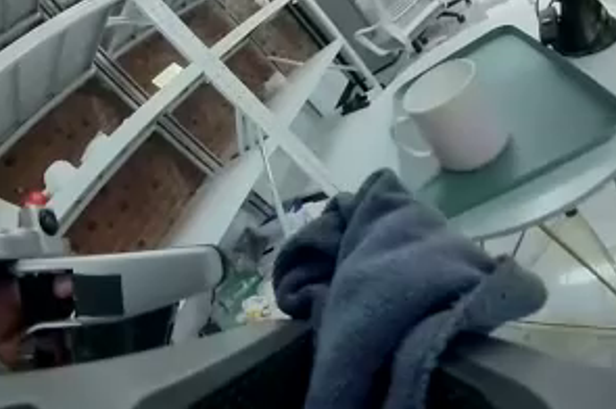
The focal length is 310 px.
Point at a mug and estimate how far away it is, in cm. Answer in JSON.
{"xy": [443, 105], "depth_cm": 27.7}
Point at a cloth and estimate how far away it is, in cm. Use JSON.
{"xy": [387, 286], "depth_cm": 8.5}
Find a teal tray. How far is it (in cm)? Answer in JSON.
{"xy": [554, 109], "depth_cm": 29.9}
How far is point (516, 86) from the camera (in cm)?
36.8
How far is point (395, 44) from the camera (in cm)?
196.7
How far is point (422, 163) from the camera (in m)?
0.387
